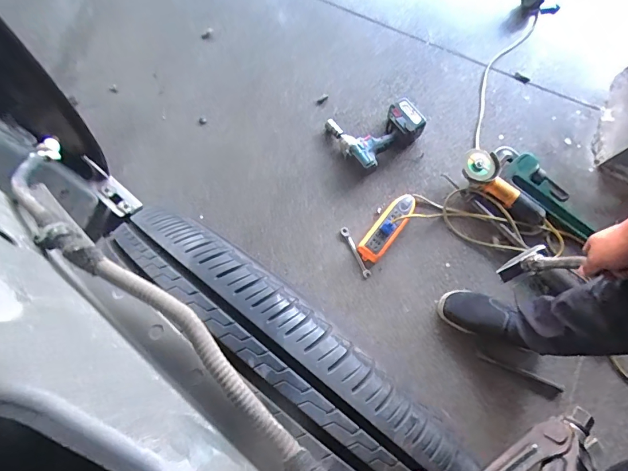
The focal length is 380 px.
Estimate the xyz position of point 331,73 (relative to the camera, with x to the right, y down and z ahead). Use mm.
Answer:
(58, -535, 1263)

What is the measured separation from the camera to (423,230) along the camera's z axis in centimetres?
111.3

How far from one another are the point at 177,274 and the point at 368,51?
1.139 m

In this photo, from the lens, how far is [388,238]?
3.475 ft

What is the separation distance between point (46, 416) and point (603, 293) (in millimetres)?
797

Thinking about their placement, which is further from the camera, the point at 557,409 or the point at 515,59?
the point at 515,59

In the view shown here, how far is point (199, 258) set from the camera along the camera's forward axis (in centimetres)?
41.3

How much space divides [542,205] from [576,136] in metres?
0.317

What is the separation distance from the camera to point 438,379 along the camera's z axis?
1.031 meters

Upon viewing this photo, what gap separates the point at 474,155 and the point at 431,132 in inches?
7.08

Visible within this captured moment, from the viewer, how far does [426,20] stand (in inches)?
54.28

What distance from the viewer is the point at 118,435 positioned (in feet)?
0.376

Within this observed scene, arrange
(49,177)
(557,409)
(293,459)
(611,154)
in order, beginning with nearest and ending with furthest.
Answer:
(293,459) < (49,177) < (557,409) < (611,154)

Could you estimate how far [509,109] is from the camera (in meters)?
1.252

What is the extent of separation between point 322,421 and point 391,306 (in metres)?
0.730

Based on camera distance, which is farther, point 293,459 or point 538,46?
point 538,46

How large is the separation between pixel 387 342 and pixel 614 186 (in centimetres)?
84.5

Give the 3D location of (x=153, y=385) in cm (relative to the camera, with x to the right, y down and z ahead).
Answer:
(-7.1, 6.6, 16.9)

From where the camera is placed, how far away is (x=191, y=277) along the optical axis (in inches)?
15.62

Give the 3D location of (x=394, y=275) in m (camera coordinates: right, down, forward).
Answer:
(0.226, 0.114, 1.079)

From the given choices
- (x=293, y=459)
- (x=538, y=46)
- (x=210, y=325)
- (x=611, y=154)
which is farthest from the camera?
(x=538, y=46)

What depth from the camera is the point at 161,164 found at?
1192 mm

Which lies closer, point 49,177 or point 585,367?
point 49,177
